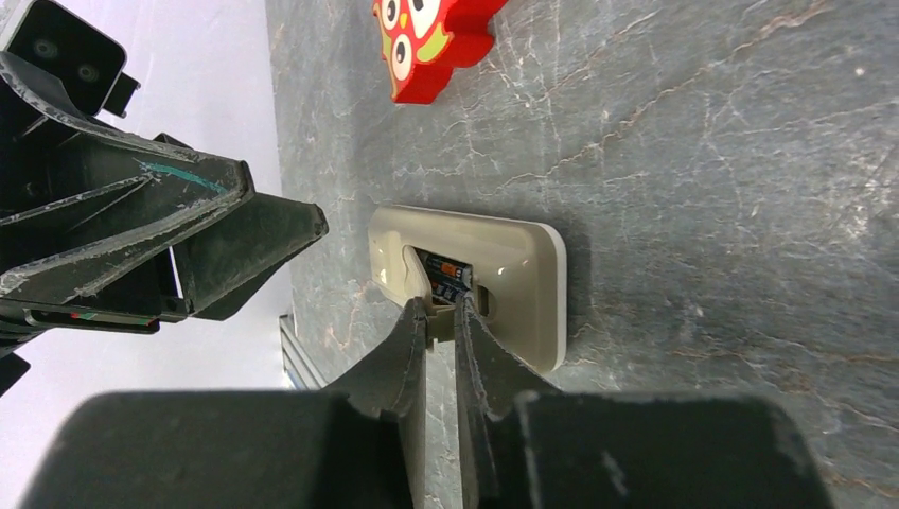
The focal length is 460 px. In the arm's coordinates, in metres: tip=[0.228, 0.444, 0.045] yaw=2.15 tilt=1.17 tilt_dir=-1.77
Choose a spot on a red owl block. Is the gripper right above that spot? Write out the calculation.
Red owl block: pixel (435, 36)
Spot straight below the gripper: (526, 293)
Error right in the picture: about -0.027 m
Error up in the picture: about 0.092 m
Picture right, in the arm's axes = (cos(yaw), sin(yaw)) = (cos(2.15), sin(2.15)) = (-0.547, 0.837)
Picture up, in the arm's axes = (-sin(yaw), cos(yaw)) = (-0.837, -0.547)
Move = error right * picture right + error up * picture up = -0.027 * (-0.547, 0.837) + 0.092 * (-0.837, -0.547) = (-0.062, -0.073) m
Goal = tip + move = (0.228, 0.444) + (-0.062, -0.073) = (0.166, 0.371) m
Distance to move = sqrt((-0.062)^2 + (-0.073)^2) = 0.096 m
Lined up (within 0.02 m)? 0.096 >= 0.02, so no
